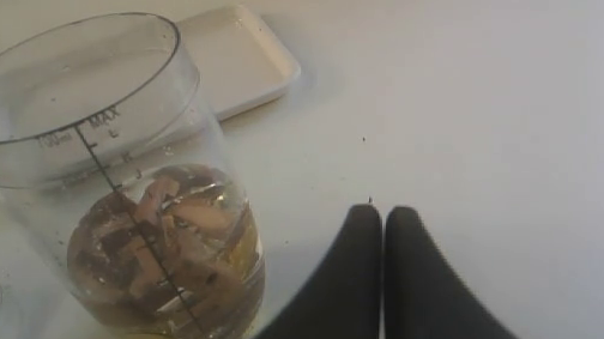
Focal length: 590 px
If this photo were cropped to just its right half, would most of the measuring cup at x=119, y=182 survive the crop? -> no
If the measuring cup were dragged vertically to the bottom of the photo, would the bottom-right quarter contain it? -> no
